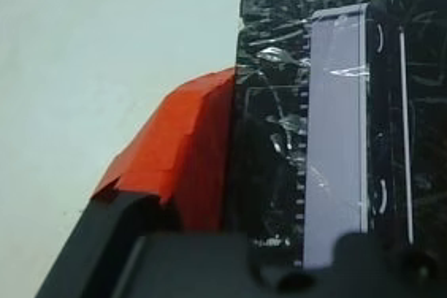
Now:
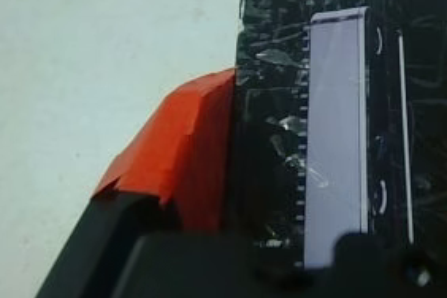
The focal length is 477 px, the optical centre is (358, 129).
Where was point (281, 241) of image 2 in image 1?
moved
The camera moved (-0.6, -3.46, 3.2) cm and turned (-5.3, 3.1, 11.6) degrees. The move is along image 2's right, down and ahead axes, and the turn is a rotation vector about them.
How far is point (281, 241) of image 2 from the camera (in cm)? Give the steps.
In image 1: it moved, so can't triangulate
Estimated depth ≈ 9.7 cm
